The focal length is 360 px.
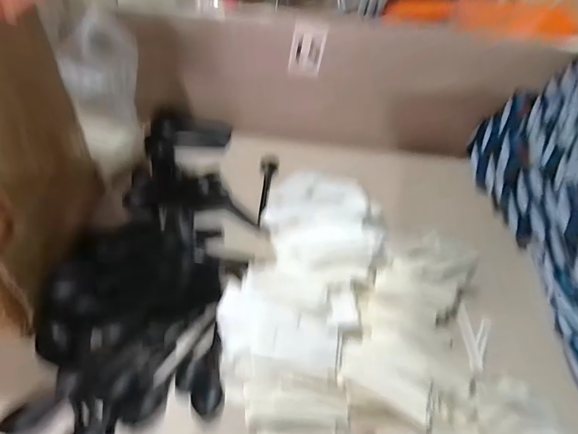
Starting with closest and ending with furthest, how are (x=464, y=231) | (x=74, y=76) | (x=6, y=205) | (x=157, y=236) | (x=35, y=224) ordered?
1. (x=6, y=205)
2. (x=35, y=224)
3. (x=74, y=76)
4. (x=157, y=236)
5. (x=464, y=231)

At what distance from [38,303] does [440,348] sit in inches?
18.16

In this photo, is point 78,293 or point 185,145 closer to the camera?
point 78,293

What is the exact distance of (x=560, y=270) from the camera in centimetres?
48.3

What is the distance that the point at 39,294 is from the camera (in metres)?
0.38

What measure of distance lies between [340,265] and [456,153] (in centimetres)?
34.4

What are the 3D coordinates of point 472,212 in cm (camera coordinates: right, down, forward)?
(30.5, -0.7, 62.9)

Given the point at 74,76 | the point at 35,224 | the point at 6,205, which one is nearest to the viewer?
the point at 6,205

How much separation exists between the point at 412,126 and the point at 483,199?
0.596ft

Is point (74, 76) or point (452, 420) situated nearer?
point (452, 420)

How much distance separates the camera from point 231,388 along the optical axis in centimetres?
39.7

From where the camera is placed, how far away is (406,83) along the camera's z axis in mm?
683

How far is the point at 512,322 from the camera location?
561 millimetres

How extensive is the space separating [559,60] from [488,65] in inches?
3.65

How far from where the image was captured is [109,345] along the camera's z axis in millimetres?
399

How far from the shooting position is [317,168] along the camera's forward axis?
1.969ft

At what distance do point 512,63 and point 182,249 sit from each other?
1.888 ft

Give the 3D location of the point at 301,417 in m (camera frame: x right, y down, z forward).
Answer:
(0.013, 0.215, 0.389)

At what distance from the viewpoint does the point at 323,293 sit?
17.91 inches

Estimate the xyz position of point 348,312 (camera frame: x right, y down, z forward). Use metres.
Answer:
(0.071, 0.117, 0.447)

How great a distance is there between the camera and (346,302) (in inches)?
17.74

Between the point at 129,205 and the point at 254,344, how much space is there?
27.1 cm

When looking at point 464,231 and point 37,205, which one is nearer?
point 37,205
